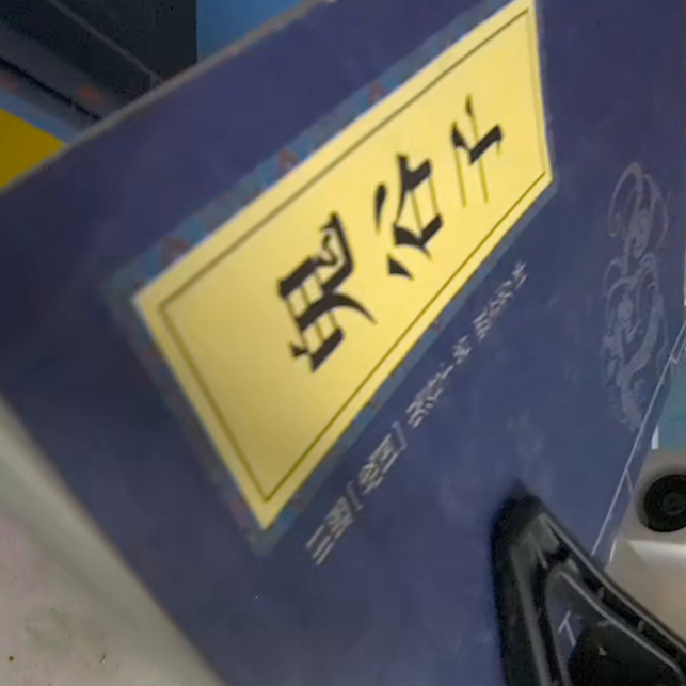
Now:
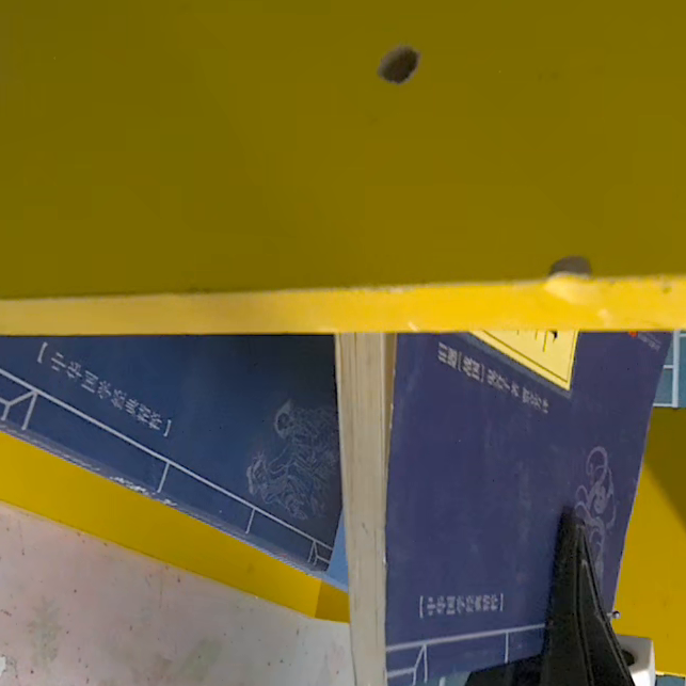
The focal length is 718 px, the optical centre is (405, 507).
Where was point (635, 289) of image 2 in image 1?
moved
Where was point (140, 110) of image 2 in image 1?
out of view
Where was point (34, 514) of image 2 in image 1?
out of view
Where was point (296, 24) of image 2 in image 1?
out of view
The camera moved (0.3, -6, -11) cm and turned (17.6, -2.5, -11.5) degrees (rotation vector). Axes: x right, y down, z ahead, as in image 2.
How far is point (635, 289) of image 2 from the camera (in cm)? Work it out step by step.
Same point in image 1: it moved, so can't triangulate
Depth by eye ≈ 9.2 cm
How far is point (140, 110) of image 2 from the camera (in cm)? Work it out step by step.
Same point in image 1: out of view, so can't triangulate
Depth by eye ≈ 13.0 cm
